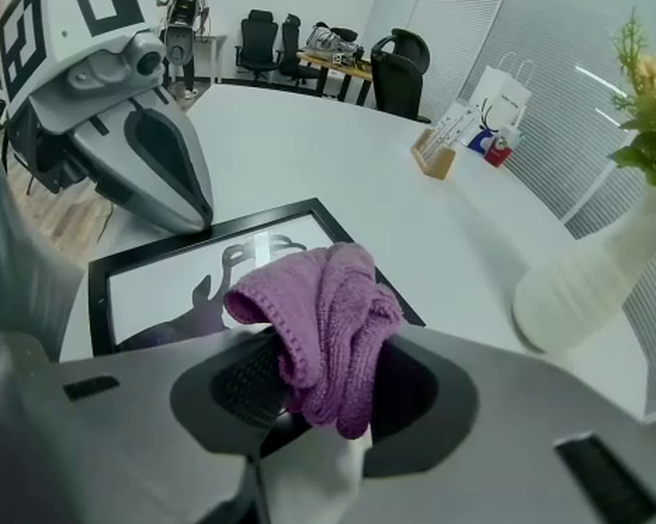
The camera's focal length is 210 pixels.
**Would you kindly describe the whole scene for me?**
A gripper holds a purple cloth above a black-framed picture on a white table, with another grey robotic device at the left. A white vase with greenery stands on the right, and a white bag and a few small items sit further back. Behind the table there are black office chairs and a cluttered wooden desk.

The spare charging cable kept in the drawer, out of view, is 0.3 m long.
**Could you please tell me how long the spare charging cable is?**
The spare charging cable is 0.3 m long.

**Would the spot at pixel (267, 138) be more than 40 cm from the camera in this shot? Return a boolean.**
False

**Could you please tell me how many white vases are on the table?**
Just one.

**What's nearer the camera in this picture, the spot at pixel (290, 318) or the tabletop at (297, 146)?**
The spot at pixel (290, 318).

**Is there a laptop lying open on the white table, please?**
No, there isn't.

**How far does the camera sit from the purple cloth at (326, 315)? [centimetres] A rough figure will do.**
~9 cm.

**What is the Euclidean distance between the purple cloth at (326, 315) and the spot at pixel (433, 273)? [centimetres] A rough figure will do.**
~16 cm.

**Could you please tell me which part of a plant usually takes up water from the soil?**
The roots usually take up water from the soil.

